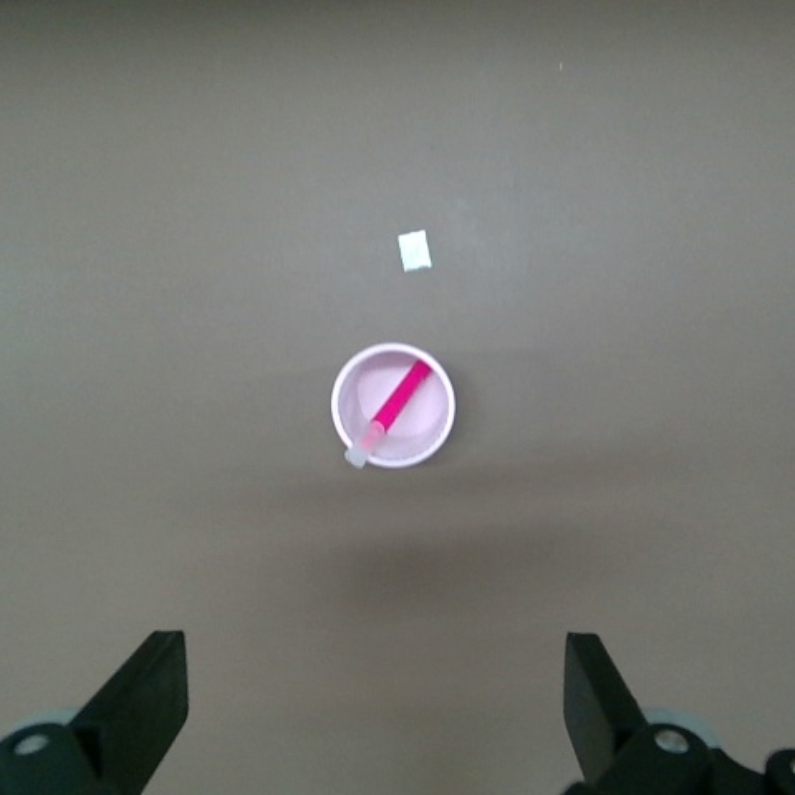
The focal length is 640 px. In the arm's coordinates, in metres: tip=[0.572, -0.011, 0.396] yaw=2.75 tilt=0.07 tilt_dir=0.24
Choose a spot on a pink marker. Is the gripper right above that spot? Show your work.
Pink marker: pixel (356, 454)
Going straight down, the gripper lands at: (433, 419)
Error right in the picture ≈ -0.058 m
Error up in the picture ≈ -0.020 m
Picture right, in the arm's axes = (cos(yaw), sin(yaw)) = (cos(2.75), sin(2.75)) = (-0.924, 0.382)
Picture up, in the arm's axes = (-sin(yaw), cos(yaw)) = (-0.382, -0.924)
Move = error right × picture right + error up × picture up = -0.058 × (-0.924, 0.382) + (-0.020) × (-0.382, -0.924) = (0.061, -0.004) m
Goal = tip + move = (0.572, -0.011) + (0.061, -0.004) = (0.633, -0.015) m
Distance to move = √(0.061² + (-0.004)²) = 0.061 m
Lined up (within 0.02 m)? 0.061 ≥ 0.02, so no
